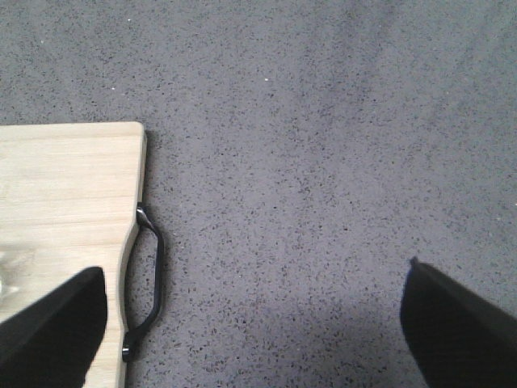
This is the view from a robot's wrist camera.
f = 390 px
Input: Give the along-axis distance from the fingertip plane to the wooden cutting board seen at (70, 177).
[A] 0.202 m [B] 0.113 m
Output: [A] 0.202 m
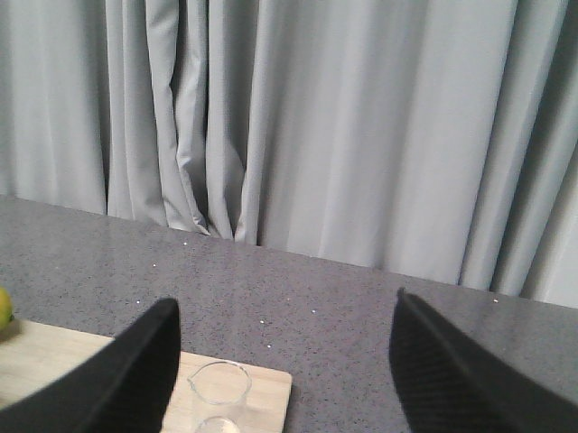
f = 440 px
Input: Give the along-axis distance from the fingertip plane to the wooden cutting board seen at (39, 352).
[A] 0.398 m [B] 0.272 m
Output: [B] 0.272 m
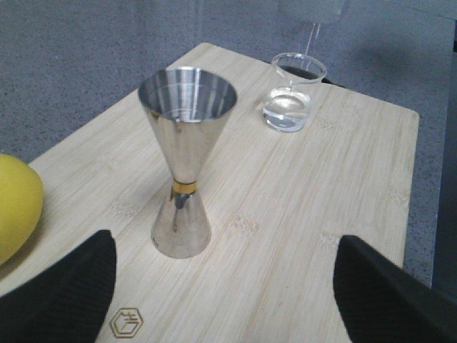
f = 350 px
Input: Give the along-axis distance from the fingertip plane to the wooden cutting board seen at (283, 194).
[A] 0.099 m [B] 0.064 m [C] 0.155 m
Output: [C] 0.155 m
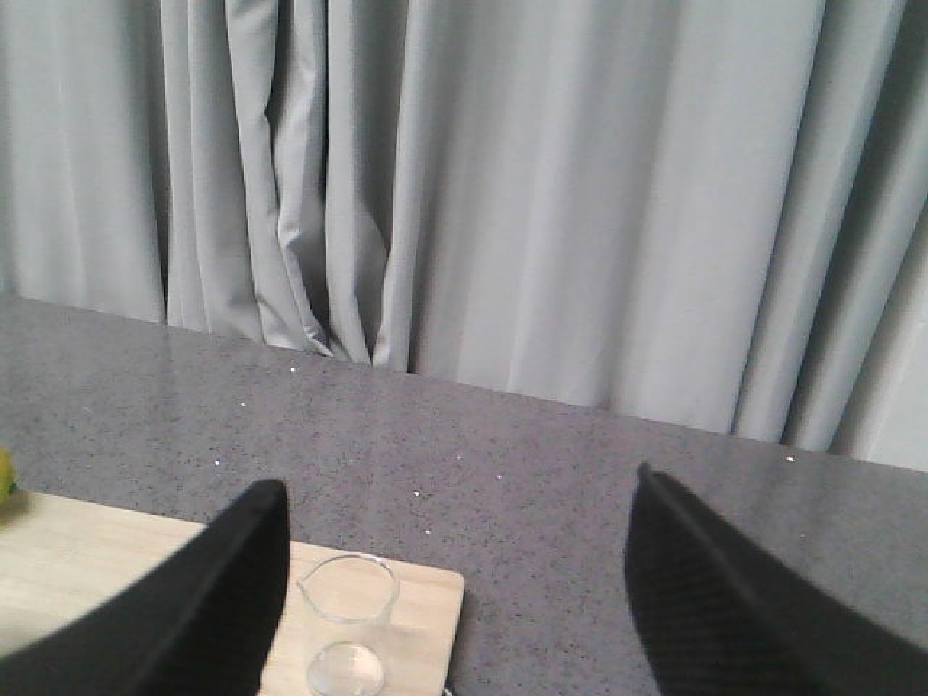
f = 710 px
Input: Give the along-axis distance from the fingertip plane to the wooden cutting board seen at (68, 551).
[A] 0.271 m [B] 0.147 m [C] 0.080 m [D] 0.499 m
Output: [A] 0.271 m
